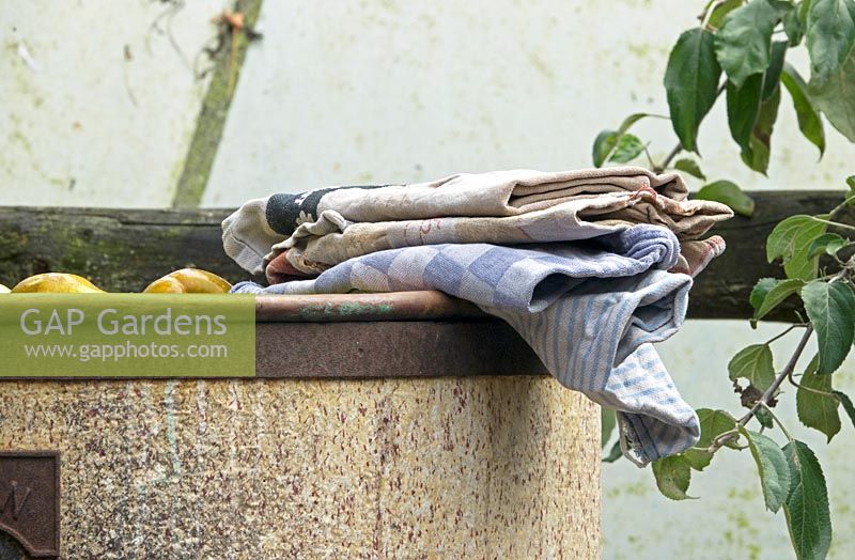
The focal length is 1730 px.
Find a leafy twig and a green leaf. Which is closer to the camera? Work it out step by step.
Leafy twig: pixel (770, 390), depth ≈ 127.7 cm
Green leaf: pixel (692, 83), depth ≈ 141.5 cm
Depths: 127.7 < 141.5
Closer to the camera: leafy twig
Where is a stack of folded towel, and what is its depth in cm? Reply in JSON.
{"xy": [517, 269], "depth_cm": 96.2}
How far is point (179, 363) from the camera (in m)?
0.945
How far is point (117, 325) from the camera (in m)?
0.943
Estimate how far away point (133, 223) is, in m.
1.654
